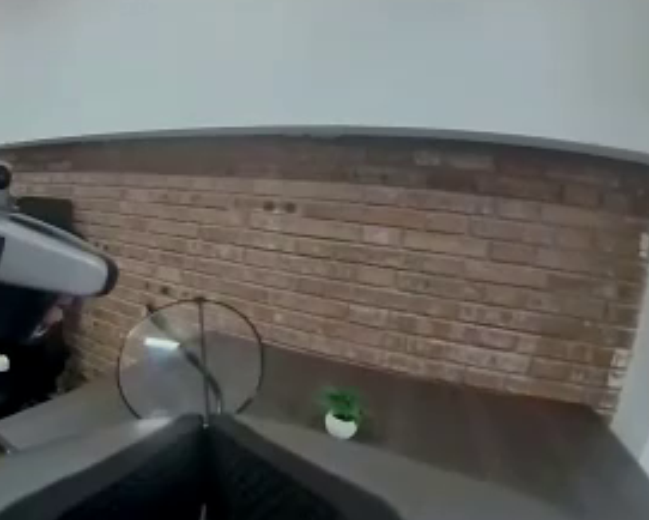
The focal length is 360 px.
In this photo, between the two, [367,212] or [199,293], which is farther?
[199,293]

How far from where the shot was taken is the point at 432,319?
1.05 m

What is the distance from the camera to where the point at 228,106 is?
100.4 centimetres

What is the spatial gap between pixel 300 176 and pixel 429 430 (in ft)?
2.51

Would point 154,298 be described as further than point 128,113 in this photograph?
Yes

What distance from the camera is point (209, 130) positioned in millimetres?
1057

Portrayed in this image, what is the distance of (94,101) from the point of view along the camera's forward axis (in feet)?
3.71

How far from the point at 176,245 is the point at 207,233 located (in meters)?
0.14

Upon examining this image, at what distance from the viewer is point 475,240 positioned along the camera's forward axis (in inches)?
39.84

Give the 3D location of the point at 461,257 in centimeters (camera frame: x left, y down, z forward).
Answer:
(-37.4, -0.4, 102.4)

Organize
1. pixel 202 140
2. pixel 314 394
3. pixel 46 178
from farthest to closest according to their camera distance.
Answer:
pixel 46 178 → pixel 202 140 → pixel 314 394

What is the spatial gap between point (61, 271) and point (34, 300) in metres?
0.07

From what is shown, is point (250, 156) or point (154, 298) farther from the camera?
point (154, 298)

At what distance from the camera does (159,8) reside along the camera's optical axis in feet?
3.38

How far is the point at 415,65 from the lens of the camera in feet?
2.89

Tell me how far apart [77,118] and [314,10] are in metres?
1.01

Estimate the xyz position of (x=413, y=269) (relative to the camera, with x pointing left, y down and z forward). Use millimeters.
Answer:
(-248, 27, 1054)

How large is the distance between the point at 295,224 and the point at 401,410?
0.60m

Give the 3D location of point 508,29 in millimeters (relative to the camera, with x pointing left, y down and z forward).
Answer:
(-493, -546, 818)

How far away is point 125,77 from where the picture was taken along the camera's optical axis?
1.08 metres

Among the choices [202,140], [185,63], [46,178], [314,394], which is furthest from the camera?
[46,178]

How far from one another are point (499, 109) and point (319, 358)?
0.82 meters

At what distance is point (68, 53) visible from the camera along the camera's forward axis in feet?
3.78
